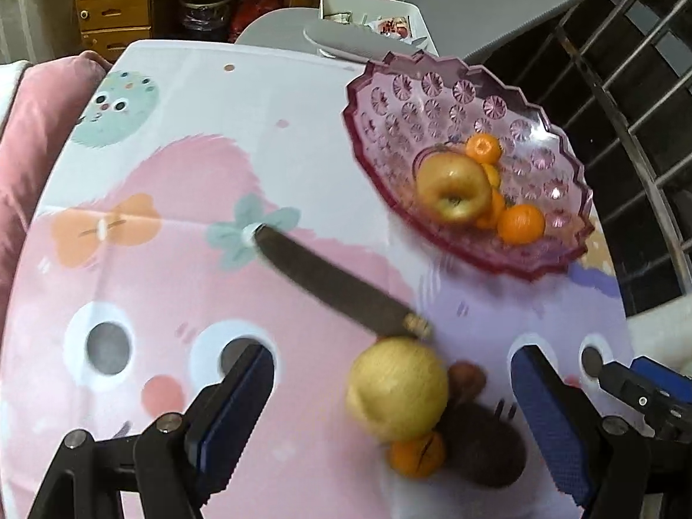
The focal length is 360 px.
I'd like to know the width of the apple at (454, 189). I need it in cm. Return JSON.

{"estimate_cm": 6.2}

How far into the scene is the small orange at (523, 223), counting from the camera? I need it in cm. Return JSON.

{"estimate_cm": 30.7}

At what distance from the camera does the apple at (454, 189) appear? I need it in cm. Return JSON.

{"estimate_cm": 28.2}

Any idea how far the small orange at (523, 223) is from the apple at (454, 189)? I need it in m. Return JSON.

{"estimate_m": 0.076}

